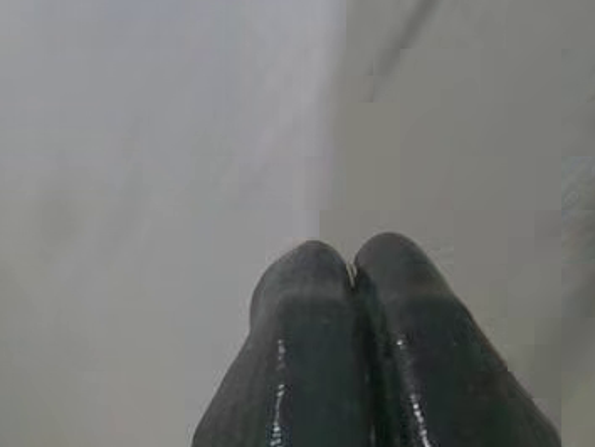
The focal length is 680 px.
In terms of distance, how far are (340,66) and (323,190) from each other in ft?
0.112

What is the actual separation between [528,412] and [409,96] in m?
0.105

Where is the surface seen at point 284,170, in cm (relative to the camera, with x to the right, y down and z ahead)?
(-0.4, -1.5, 20.3)

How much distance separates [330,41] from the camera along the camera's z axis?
0.180 meters

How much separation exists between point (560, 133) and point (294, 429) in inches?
3.50

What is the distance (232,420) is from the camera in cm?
6.3

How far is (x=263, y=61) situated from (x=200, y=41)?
1.44 inches

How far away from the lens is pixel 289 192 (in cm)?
20.3

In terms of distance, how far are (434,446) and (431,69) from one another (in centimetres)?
10.7

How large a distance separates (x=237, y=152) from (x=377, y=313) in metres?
0.153

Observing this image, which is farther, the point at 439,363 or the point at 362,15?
the point at 362,15

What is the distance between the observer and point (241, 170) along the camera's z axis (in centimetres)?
22.2

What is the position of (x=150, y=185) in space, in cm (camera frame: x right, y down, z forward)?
(-6.0, -1.5, 27.7)

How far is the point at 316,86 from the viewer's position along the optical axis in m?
0.187

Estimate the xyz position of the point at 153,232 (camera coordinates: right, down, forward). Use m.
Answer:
(-0.059, 0.004, 0.280)

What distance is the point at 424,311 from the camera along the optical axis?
0.238 feet

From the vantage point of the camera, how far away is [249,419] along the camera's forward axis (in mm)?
63

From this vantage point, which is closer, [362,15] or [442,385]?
[442,385]

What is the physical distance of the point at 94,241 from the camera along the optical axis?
0.336 m

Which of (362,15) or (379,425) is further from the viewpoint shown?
(362,15)

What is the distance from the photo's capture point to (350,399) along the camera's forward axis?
0.065 meters
